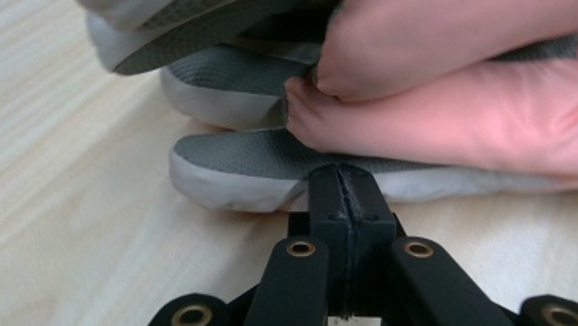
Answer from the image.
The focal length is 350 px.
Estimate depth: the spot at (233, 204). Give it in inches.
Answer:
4.2 in
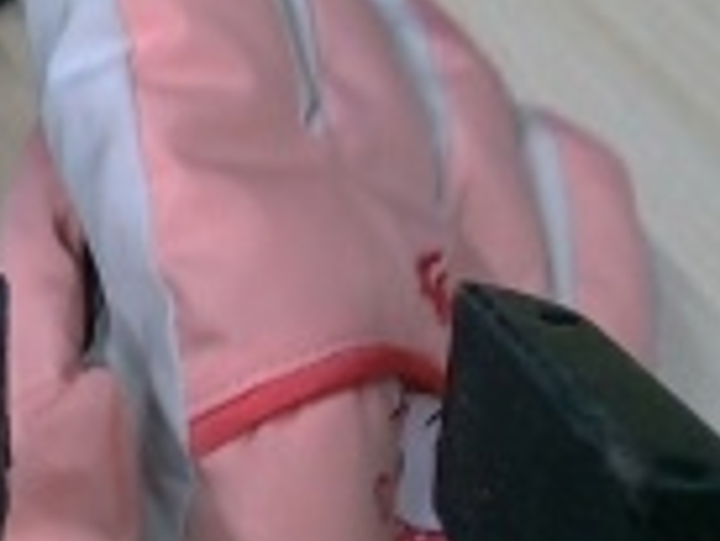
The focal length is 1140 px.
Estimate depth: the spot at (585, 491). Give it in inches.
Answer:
3.2 in
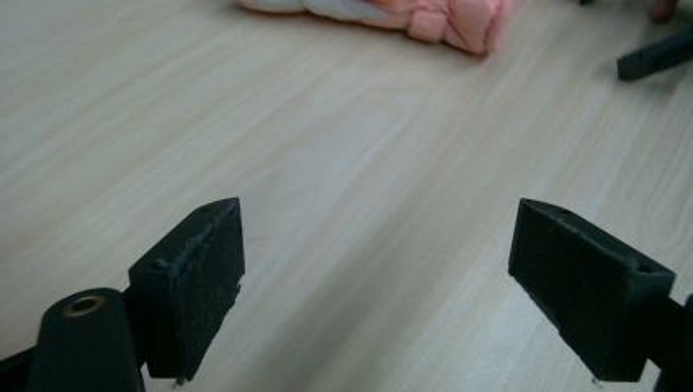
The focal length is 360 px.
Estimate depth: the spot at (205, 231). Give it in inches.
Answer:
2.8 in
